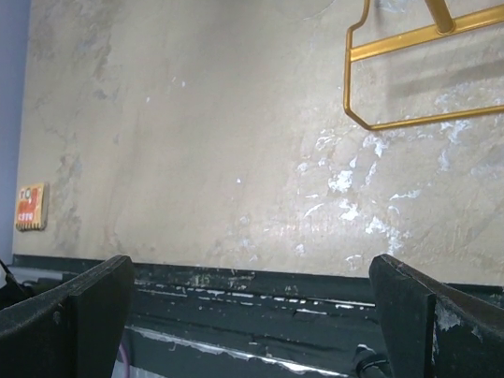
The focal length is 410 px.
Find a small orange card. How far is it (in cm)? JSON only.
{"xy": [31, 197], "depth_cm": 73.6}
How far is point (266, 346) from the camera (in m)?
0.408
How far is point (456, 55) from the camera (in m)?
0.322
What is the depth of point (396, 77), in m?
0.350
